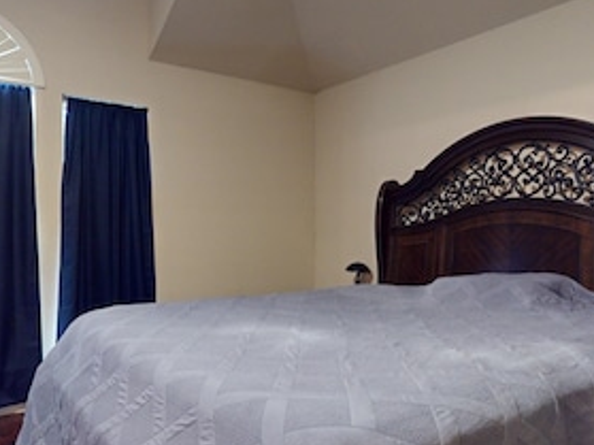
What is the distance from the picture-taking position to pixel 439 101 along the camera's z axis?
3.27 m

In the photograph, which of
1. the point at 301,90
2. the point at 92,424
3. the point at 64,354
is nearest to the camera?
the point at 92,424

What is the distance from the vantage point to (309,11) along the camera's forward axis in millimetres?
3444

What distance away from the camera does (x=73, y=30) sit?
329 cm

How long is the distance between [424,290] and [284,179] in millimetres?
1873

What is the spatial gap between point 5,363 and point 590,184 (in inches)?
134

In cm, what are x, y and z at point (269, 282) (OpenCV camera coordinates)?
(-21, 49, 408)

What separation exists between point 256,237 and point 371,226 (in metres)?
0.93

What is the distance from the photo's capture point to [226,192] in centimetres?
388

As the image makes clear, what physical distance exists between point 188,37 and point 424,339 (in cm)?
271

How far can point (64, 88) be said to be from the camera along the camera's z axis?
325 cm

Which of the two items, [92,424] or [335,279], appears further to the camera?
[335,279]

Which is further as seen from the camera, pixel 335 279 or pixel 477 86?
pixel 335 279

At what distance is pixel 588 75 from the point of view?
8.22ft

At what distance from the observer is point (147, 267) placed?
11.5 feet

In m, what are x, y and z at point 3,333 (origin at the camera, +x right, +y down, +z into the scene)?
(-1.72, 0.66, 3.01)

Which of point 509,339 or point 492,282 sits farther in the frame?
point 492,282

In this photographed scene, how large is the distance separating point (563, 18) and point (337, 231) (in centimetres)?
220

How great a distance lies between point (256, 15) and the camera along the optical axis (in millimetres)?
3441

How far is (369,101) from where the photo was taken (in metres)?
3.82

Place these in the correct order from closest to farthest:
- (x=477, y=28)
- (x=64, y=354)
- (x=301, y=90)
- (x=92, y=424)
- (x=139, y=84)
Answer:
1. (x=92, y=424)
2. (x=64, y=354)
3. (x=477, y=28)
4. (x=139, y=84)
5. (x=301, y=90)

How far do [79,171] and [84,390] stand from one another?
2.03 metres

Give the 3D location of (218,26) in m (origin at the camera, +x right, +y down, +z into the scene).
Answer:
(-0.52, -1.33, 3.41)
